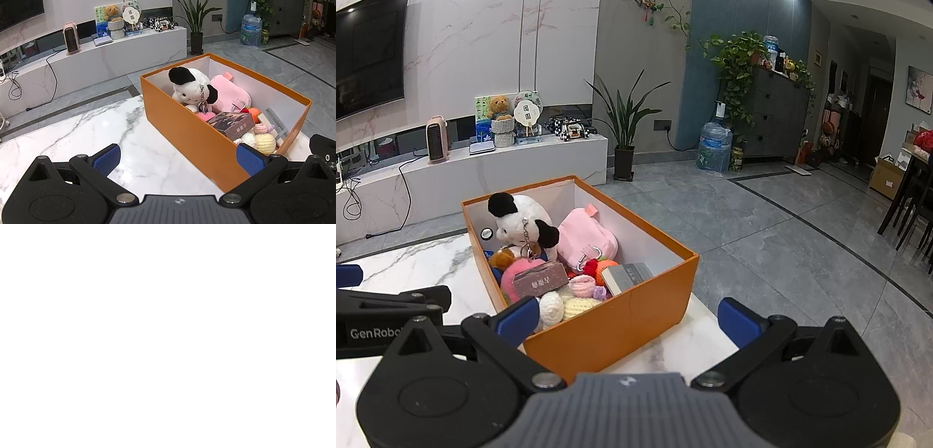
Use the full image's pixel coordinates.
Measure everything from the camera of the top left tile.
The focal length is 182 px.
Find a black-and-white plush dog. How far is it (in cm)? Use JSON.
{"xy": [191, 88], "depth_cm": 34.0}
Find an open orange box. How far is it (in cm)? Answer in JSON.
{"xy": [191, 134], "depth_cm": 29.1}
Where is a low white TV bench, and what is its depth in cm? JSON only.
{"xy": [120, 54], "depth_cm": 138.0}
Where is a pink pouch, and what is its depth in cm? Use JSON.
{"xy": [229, 90], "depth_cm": 41.7}
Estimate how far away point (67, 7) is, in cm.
114.0
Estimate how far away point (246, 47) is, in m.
2.04
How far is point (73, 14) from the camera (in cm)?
120.5
